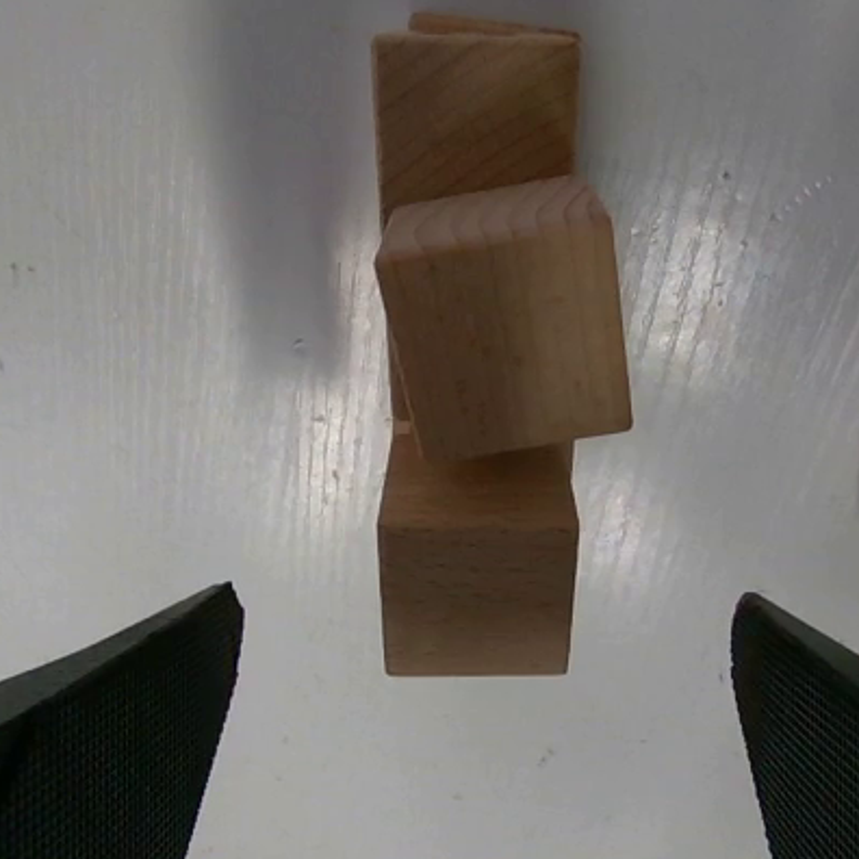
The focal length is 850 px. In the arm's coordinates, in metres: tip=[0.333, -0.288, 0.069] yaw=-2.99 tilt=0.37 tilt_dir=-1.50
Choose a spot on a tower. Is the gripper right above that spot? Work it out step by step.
Tower: pixel (473, 567)
Going straight down, the gripper lands at: (481, 603)
Offset right in the image ≈ -0.002 m
Offset up in the image ≈ 0.016 m
Image right, in the arm's axes = (cos(yaw), sin(yaw)) = (cos(-2.99), sin(-2.99)) = (-0.989, -0.151)
Image up, in the arm's axes = (-sin(yaw), cos(yaw)) = (0.151, -0.989)
Move = offset right × image right + offset up × image up = -0.002 × (-0.989, -0.151) + 0.016 × (0.151, -0.989) = (0.004, -0.016) m
Target = tip + move = (0.333, -0.288) + (0.004, -0.016) = (0.337, -0.304) m
Distance to move = √(0.004² + (-0.016)²) = 0.016 m
Lined up (within 0.02 m)? 0.016 < 0.02, so yes
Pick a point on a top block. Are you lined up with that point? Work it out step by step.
Top block: pixel (504, 313)
Going straight down, the gripper lands at: (481, 603)
Offset right in the image ≈ 0.004 m
Offset up in the image ≈ 0.056 m
Image right, in the arm's axes = (cos(yaw), sin(yaw)) = (cos(-2.99), sin(-2.99)) = (-0.989, -0.151)
Image up, in the arm's axes = (-sin(yaw), cos(yaw)) = (0.151, -0.989)
Move = offset right × image right + offset up × image up = 0.004 × (-0.989, -0.151) + 0.056 × (0.151, -0.989) = (0.004, -0.056) m
Target = tip + move = (0.333, -0.288) + (0.004, -0.056) = (0.337, -0.344) m
Distance to move = √(0.004² + (-0.056)²) = 0.056 m
Lined up (within 0.02 m)? 0.056 ≥ 0.02, so no
